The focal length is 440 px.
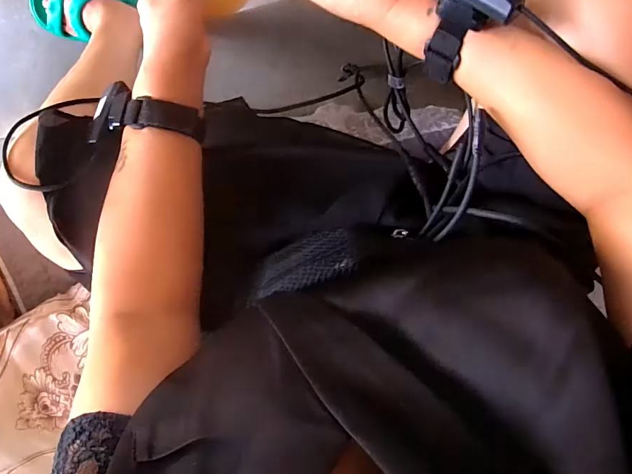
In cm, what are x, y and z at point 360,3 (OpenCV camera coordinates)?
(3.9, -17.4, 29.5)

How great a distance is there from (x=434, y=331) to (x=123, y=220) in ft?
0.804

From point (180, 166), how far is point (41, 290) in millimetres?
314

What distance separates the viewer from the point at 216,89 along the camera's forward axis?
79.8 cm

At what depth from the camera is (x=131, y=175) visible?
1.064 feet

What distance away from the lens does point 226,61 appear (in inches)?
29.83

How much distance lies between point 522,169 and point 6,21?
943mm

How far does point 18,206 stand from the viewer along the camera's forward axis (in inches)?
12.50

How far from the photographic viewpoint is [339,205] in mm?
363

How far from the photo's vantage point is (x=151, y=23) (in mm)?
331

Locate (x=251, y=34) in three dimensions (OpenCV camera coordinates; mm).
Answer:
(-109, -366, 724)

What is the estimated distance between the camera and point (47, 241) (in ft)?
1.063

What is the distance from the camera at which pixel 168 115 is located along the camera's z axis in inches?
12.99

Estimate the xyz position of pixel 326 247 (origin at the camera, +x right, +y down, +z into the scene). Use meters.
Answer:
(0.008, 0.008, 0.328)

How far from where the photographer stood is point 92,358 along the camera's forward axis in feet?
0.893
